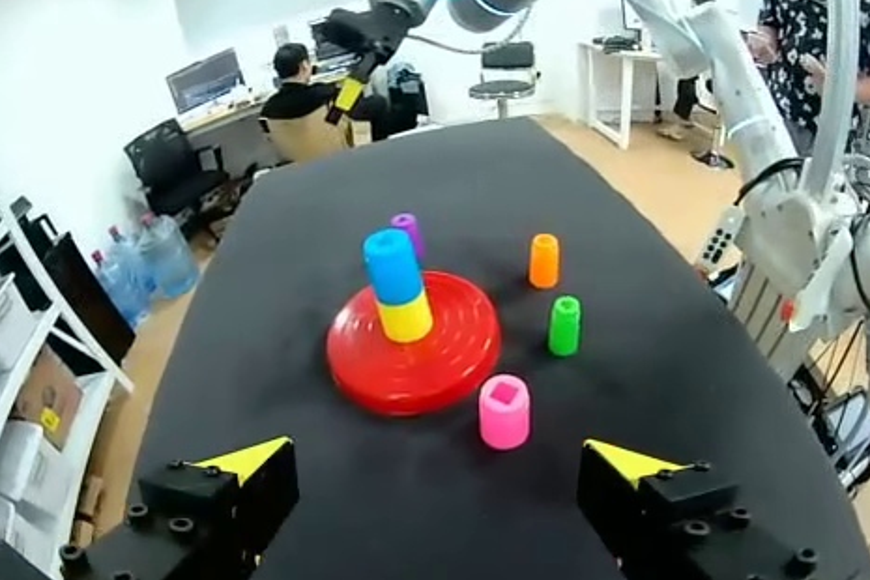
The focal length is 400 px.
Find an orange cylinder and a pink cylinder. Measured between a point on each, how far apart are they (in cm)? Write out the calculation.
Orange cylinder: pixel (543, 247), depth ≈ 39.9 cm
Pink cylinder: pixel (502, 395), depth ≈ 28.7 cm
Difference across the image ≈ 14.1 cm
Depth difference = 39.9 - 28.7 = 11.2 cm
Straight-line distance = √(difference across the image² + depth difference²) = √(14.1² + 11.2²) = 18.0 cm
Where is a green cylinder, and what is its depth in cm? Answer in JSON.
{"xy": [564, 313], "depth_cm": 32.7}
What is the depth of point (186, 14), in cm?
226.5
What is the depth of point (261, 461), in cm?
8.8
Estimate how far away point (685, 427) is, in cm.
27.3
